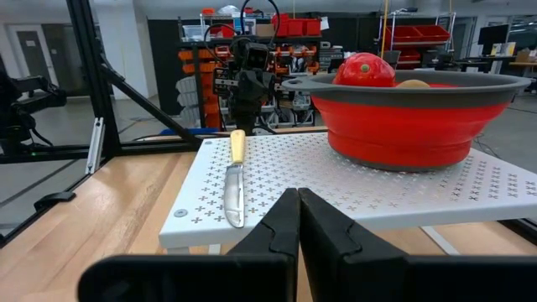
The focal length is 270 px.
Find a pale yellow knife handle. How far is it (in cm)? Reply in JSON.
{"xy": [237, 134], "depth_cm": 35.8}
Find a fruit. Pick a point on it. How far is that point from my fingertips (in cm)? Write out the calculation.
Where the fingertips would meet: pixel (296, 198), depth ~ 10.9 cm
Fruit: pixel (364, 70), depth ~ 23.9 cm
Ahead = object depth - fingertip depth = 23.9 - 10.9 = 13.0 cm
Right of the fingertips ~ 7.3 cm
Down from the fingertips ~ -9.1 cm
Distance = sqrt(ahead**2 + right**2 + down**2) = sqrt(13.0**2 + 7.3**2 + (-9.1)**2) = 17.5 cm
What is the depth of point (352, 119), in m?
0.23
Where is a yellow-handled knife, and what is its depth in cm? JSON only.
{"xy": [233, 188], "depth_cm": 23.5}
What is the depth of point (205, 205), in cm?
21.1
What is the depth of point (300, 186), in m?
0.24
